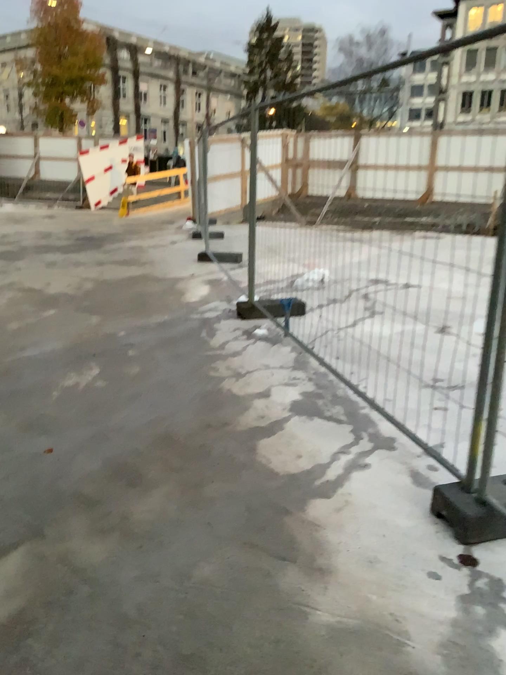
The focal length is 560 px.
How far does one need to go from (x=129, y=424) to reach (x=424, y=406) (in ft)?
5.88

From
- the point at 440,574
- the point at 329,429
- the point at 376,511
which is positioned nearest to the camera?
the point at 440,574

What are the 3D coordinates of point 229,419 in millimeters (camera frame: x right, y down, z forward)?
(-136, 534, 3352)

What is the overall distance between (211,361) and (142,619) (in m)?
2.51

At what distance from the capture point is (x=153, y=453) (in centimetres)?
294

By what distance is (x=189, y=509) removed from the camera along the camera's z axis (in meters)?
2.48

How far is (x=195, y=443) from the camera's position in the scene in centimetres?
307

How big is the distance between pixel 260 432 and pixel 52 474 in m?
1.13

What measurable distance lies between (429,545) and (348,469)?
0.64 metres

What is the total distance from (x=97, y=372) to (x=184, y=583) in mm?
2297

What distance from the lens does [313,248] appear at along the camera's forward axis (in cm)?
397

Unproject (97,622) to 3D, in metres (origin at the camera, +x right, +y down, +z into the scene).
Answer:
(-0.51, 0.97, 1.86)

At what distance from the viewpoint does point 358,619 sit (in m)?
1.87

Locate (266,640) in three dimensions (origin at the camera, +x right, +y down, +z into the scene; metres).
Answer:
(0.05, 0.99, 1.79)

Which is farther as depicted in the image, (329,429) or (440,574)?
(329,429)

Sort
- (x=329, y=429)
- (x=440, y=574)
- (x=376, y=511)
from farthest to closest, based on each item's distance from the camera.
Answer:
(x=329, y=429)
(x=376, y=511)
(x=440, y=574)

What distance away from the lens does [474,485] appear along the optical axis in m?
2.34

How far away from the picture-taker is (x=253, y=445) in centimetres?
306

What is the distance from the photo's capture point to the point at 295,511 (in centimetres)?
246

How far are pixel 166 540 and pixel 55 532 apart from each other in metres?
0.46

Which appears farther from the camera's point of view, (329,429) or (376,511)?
(329,429)

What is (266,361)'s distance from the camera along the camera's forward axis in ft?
14.0

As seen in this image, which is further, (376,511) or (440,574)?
(376,511)
